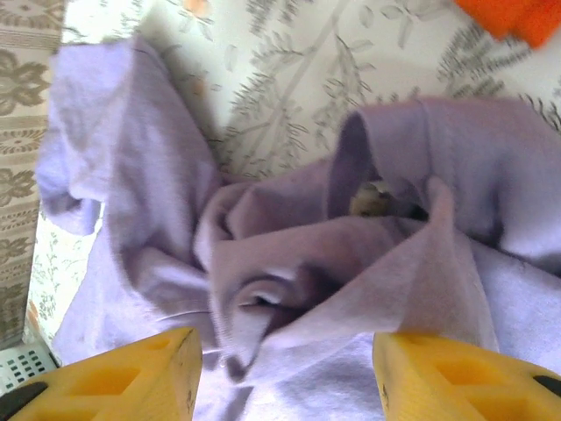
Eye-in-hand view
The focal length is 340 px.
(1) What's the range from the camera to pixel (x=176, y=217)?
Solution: 15.3 centimeters.
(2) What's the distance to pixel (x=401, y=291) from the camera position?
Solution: 8.1 centimeters.
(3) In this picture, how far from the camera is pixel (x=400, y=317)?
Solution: 8.1 centimeters.
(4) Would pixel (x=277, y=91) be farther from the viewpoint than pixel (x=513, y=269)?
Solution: Yes.
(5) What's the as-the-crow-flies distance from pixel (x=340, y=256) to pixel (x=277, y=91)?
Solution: 9.1 centimeters.
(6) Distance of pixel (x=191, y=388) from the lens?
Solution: 8.5 centimeters.
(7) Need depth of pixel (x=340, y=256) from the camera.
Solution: 10.1 centimeters.
